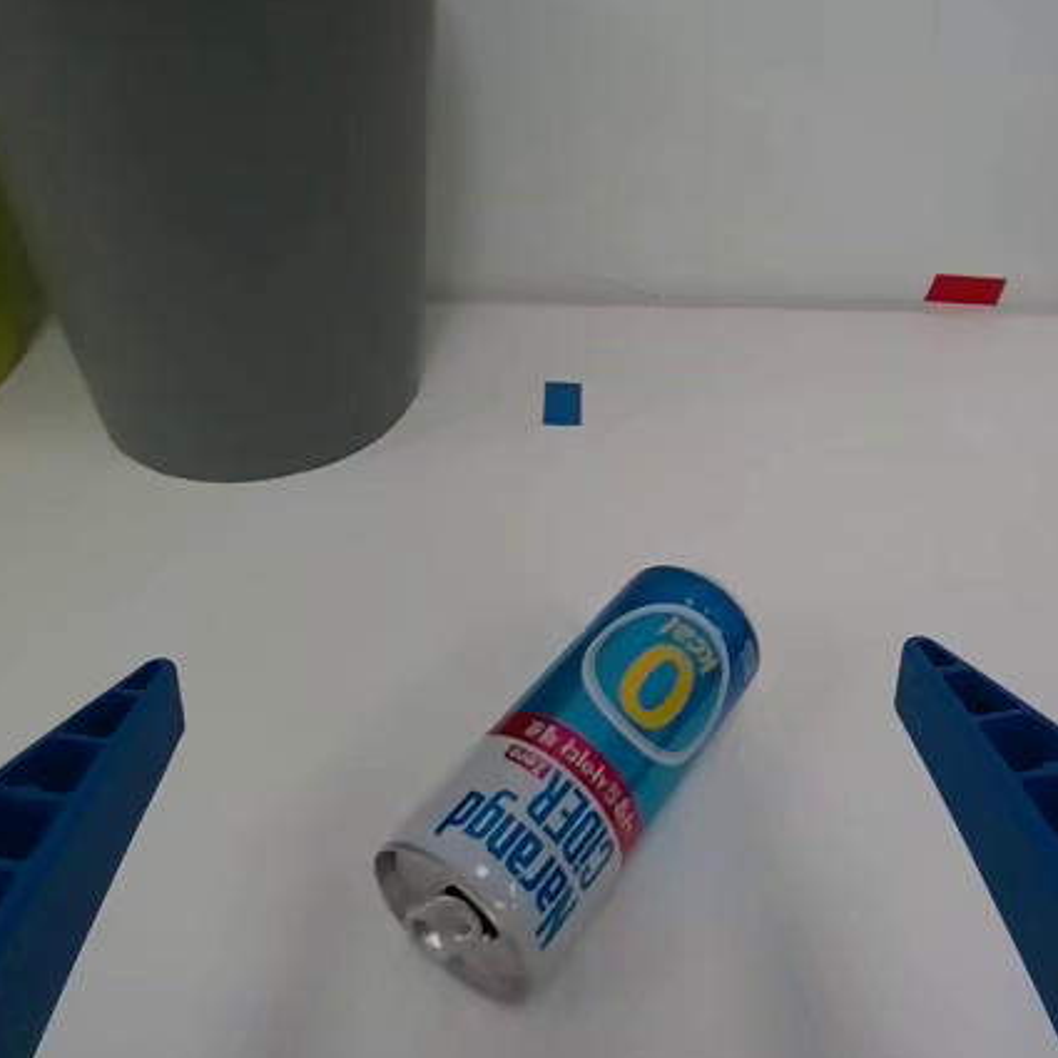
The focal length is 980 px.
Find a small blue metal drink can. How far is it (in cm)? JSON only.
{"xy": [573, 777], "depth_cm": 26.1}
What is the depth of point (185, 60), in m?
0.320
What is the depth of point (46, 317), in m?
0.560
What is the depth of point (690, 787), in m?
0.315
